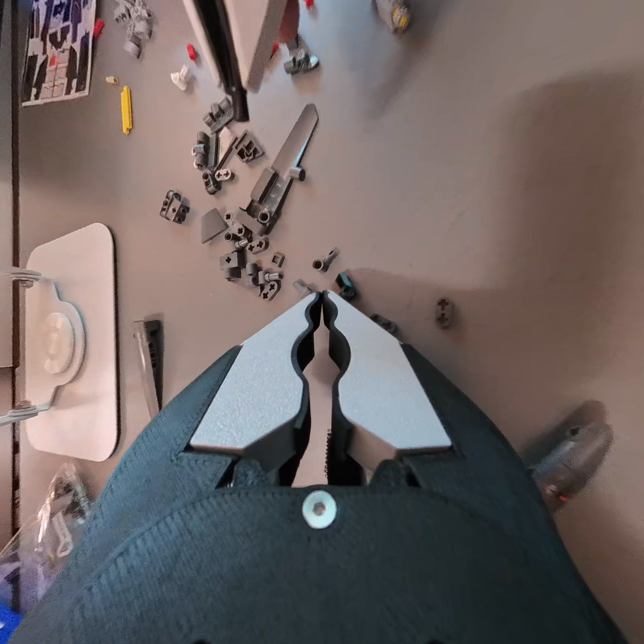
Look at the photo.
Is the point at (567, 242) or is the point at (209, 369) the farther one from the camera?
Answer: The point at (567, 242)
Is the point at (468, 331) or is the point at (312, 248) the farther one from the camera?
Answer: The point at (312, 248)
Tell me if the point at (346, 133) is nearer to the camera than 0.1 m.
Answer: No
Find the depth of the point at (391, 62).
Answer: 0.154 m
Along the viewing direction, how far away is the point at (362, 61)?
Answer: 0.161 m
